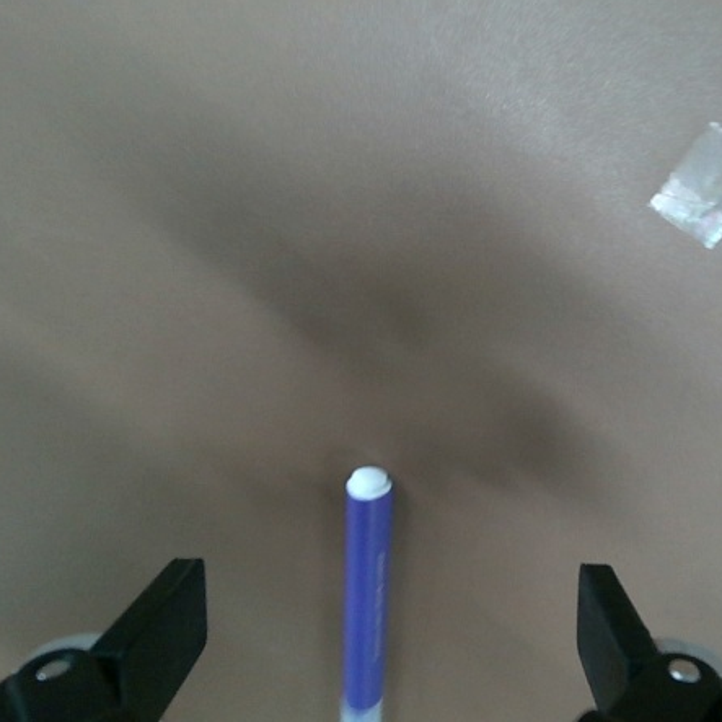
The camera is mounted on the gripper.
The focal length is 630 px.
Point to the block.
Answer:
not found
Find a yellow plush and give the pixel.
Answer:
yellow plush not visible
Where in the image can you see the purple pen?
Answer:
(367,594)
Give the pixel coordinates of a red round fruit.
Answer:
red round fruit not found
